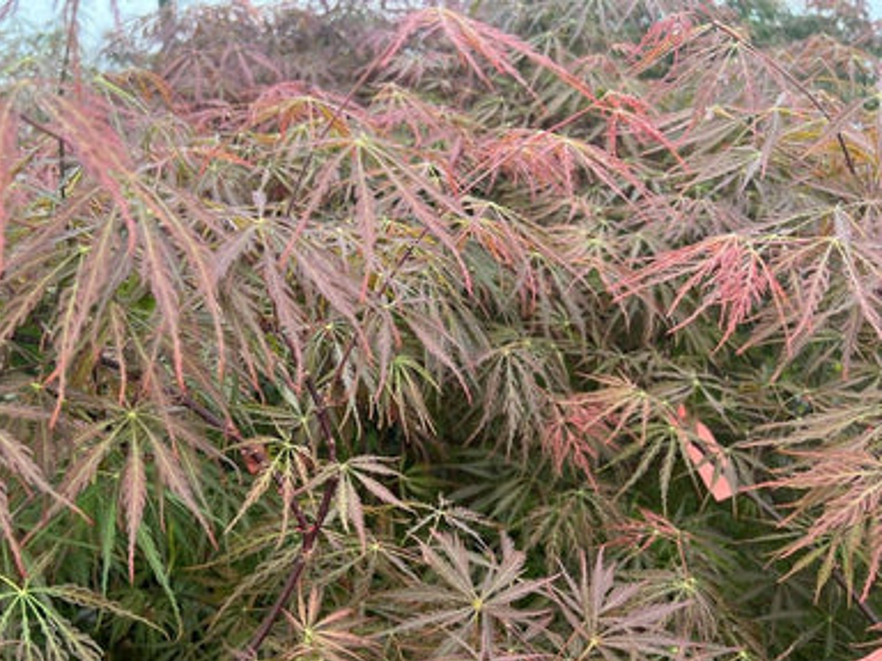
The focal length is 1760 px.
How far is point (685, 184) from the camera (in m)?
1.358
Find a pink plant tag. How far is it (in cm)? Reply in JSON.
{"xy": [706, 455], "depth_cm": 129.4}
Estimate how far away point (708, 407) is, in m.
1.332
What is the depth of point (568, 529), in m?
1.273
